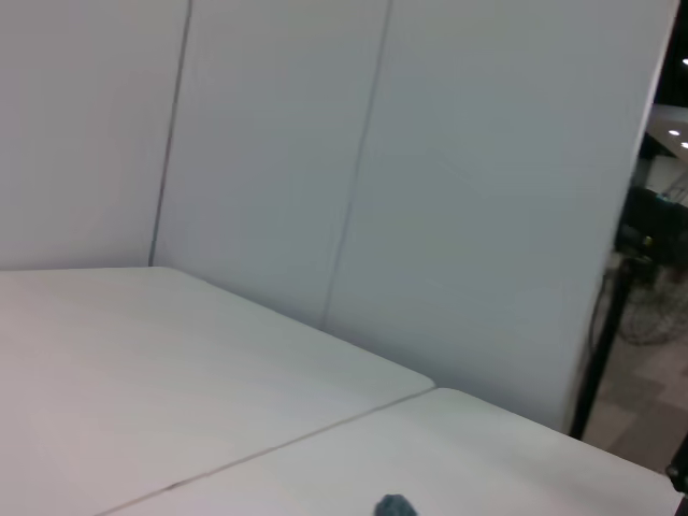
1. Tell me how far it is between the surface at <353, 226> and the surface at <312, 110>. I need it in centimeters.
20.1
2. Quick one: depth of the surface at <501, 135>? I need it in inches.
35.9
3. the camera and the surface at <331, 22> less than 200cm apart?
yes
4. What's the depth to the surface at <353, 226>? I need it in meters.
1.033
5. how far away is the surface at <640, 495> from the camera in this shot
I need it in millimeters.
688
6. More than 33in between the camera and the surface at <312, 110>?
yes
